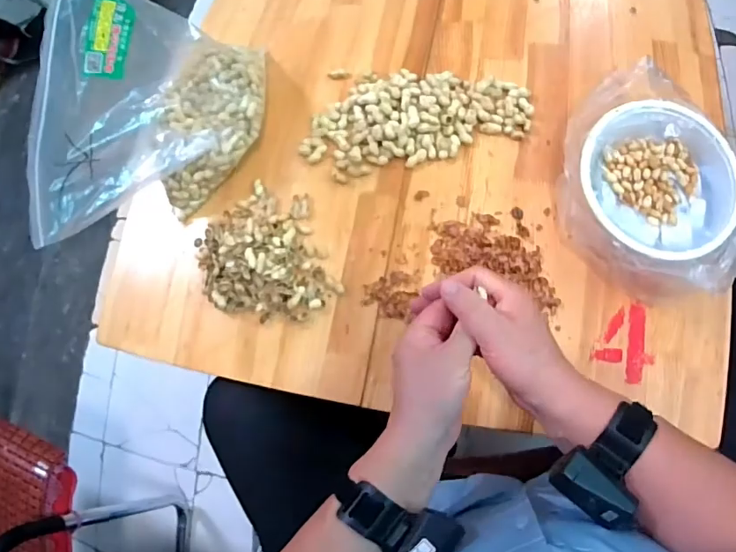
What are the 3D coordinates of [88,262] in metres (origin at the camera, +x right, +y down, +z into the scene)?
(-0.832, -0.039, 1.461)

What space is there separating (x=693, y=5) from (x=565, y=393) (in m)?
0.643

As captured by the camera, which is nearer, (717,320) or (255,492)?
(717,320)

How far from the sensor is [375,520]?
376mm

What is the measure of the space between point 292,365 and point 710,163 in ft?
1.714

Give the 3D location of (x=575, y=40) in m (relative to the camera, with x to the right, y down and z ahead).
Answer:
(0.274, -0.319, 0.642)

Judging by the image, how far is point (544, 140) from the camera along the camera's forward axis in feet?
1.991

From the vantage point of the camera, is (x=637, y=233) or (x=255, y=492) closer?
(x=637, y=233)

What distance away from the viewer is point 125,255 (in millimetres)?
731

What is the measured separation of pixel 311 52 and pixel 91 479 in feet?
4.178

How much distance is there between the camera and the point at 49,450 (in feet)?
2.756

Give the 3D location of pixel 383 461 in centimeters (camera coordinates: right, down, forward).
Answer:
(1.0, 14.3, 40.2)

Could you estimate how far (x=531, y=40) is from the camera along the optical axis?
0.657 metres

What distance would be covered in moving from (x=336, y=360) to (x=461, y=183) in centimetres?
24.7

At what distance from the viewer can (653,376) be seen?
0.508m

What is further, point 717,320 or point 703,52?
point 703,52

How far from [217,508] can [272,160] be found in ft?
2.964

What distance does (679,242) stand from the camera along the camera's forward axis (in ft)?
1.624

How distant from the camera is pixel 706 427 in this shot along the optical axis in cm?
47.7

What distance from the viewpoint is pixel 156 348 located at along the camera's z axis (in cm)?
66.8

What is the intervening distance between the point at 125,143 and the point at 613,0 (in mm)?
698
